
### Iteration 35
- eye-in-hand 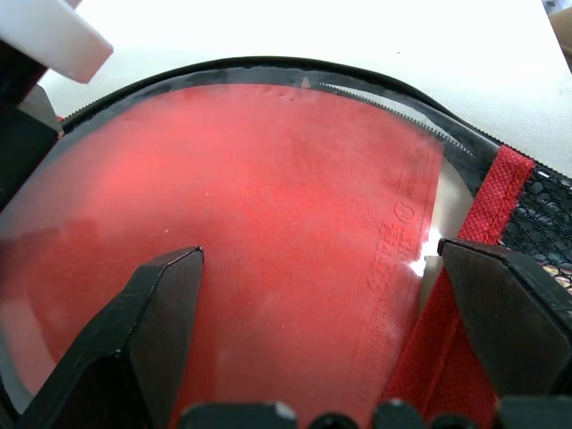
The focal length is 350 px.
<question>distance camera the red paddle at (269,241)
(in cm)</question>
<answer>11.1 centimetres.</answer>
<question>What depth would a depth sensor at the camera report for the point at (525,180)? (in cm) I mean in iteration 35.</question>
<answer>11.0 centimetres.</answer>

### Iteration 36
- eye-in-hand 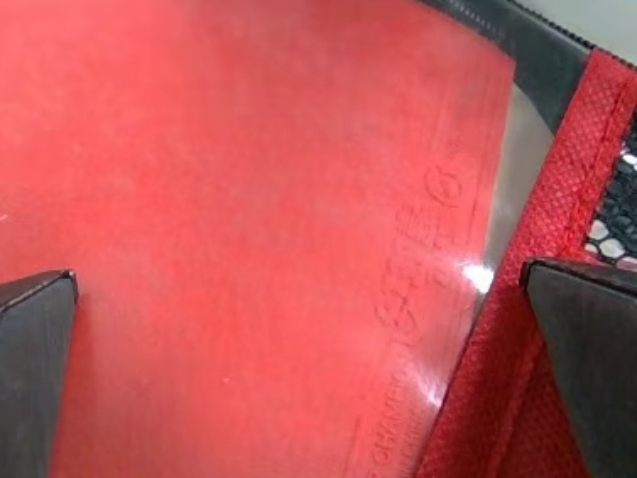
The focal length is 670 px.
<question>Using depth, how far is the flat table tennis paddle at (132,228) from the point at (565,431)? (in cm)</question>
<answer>7.3 centimetres.</answer>
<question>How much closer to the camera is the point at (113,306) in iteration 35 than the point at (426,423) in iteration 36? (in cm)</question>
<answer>3.7 centimetres.</answer>
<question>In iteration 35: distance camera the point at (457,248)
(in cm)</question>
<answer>9.3 centimetres.</answer>
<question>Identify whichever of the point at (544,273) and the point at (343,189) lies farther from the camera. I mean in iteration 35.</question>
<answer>The point at (343,189).</answer>
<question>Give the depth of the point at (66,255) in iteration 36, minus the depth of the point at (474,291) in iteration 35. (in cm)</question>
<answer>2.0 centimetres.</answer>
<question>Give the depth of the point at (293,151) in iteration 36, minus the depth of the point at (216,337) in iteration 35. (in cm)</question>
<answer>2.3 centimetres.</answer>
